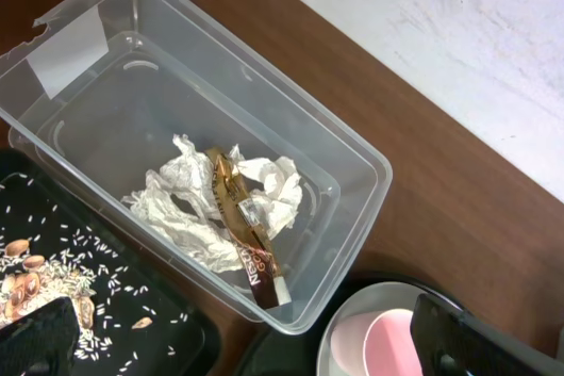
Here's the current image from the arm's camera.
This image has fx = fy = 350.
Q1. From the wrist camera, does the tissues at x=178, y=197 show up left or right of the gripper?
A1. From what I can see, left.

